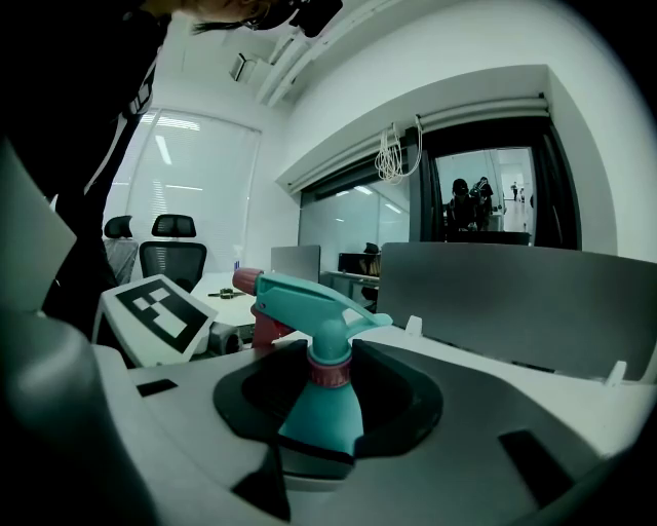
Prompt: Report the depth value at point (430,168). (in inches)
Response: about 28.6 inches

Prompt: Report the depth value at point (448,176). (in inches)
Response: about 31.5 inches

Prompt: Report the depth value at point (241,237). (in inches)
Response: about 56.7 inches

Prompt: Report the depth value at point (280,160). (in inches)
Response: about 60.1 inches

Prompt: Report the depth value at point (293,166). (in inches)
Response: about 50.2 inches

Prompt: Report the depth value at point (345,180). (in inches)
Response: about 55.7 inches

